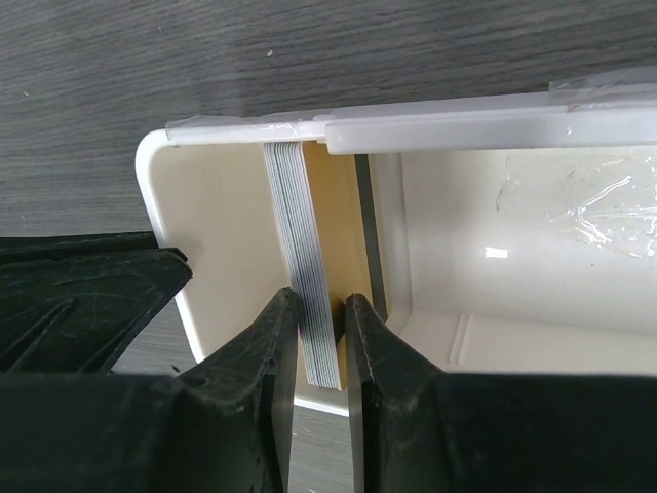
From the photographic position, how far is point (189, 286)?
0.517 ft

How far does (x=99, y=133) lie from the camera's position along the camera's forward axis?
0.228 metres

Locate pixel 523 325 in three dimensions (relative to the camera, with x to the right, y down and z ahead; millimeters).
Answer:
(75, 30, 171)

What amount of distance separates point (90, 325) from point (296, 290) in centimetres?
6.4

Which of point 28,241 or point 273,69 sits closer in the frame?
point 28,241

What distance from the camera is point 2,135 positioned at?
0.860ft

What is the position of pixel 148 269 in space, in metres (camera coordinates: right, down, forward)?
(-0.058, 0.007, 0.143)

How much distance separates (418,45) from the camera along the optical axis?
15.0 cm

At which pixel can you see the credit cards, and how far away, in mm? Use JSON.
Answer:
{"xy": [293, 221], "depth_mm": 130}

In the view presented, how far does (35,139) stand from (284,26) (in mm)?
175

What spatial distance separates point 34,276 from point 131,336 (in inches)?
1.37

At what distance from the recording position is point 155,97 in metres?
0.204

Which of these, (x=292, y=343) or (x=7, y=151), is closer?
(x=292, y=343)

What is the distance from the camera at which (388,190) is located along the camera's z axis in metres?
0.172

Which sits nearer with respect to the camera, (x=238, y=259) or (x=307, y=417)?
(x=238, y=259)

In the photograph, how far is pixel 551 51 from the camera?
13.5 centimetres

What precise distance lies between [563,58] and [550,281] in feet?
0.249

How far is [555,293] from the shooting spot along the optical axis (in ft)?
0.530
